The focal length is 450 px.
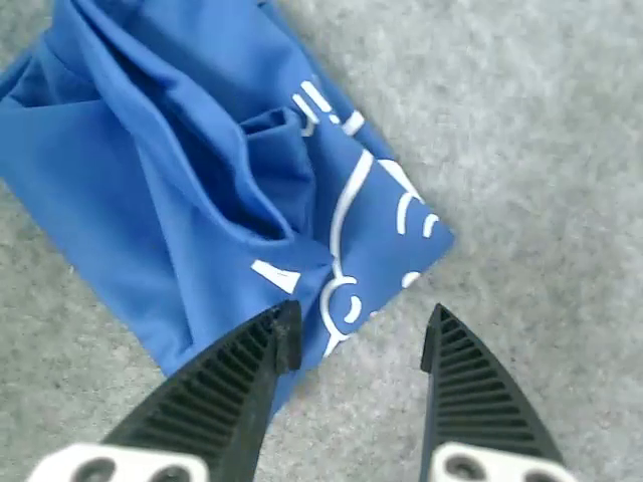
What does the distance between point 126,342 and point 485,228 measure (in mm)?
170

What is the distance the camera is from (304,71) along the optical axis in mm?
165

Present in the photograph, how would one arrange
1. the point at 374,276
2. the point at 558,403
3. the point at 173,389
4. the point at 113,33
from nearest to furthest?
the point at 173,389
the point at 113,33
the point at 374,276
the point at 558,403

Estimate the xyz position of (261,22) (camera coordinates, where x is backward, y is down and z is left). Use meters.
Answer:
(-0.159, -0.077, 0.024)

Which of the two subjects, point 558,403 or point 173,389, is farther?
point 558,403

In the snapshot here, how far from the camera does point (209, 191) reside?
0.167m

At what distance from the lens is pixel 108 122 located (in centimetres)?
16.6

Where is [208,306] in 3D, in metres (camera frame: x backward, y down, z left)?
(-0.182, 0.026, 0.049)

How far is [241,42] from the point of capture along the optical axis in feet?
0.528

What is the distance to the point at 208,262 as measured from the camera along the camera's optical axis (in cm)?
18.0

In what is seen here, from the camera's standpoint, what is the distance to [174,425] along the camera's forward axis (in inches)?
3.27

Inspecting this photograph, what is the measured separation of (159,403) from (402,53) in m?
0.158

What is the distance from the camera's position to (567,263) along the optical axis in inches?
8.39

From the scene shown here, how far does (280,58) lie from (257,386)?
11.7cm

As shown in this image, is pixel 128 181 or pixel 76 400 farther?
pixel 76 400

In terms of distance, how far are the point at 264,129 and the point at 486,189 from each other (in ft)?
0.333

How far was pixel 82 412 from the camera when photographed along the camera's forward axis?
0.687 feet

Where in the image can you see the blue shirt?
[192, 171]
